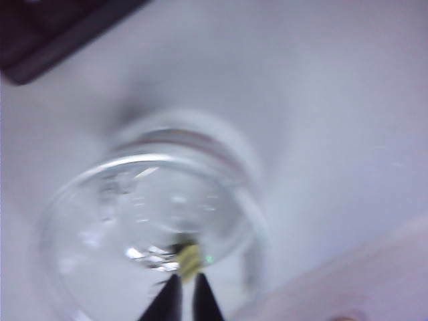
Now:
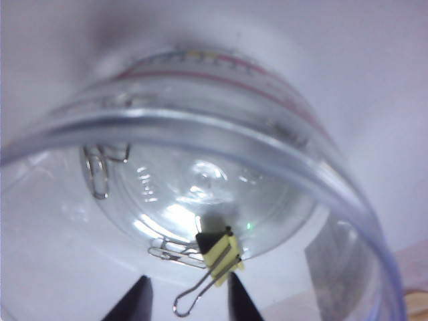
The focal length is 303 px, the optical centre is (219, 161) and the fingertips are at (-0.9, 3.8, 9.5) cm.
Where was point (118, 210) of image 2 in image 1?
[119, 234]
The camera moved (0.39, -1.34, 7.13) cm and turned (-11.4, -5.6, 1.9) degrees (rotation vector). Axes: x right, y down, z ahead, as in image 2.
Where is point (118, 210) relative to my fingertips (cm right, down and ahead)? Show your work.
Same point in image 1: (119, 234)
Lens distortion: small
Corrected for the turn = (119, 234) rotated by (11.4, 5.6, -1.9) degrees = (155, 174)
Disparity in x = 155 − 118 = 37 px
Pixels from centre = 155 − 219 = -64 px
Depth = (focal length × move right − pixels from centre × move ahead) ÷ disparity = (303 × 0.39 − (-64) × 7.13) ÷ 37 = (118.17 − (-456.32)) ÷ 37 = 574.49 ÷ 37 = 15.5 cm
Right of the camera = (x − centre x) × depth ÷ focal length = (118 − 219) × 15.5 ÷ 303 = -5.2 cm
Down from the camera = (y − centre y) × depth ÷ focal length = (210 − 161) × 15.5 ÷ 303 = 2.5 cm
From the fingertips = (right, down, depth) − fingertips = (-5.2, 2.5, 15.5) − (-0.9, 3.8, 9.5) = (-4.3, -1.3, 6.0) cm
Is that point where the fingertips would close? no
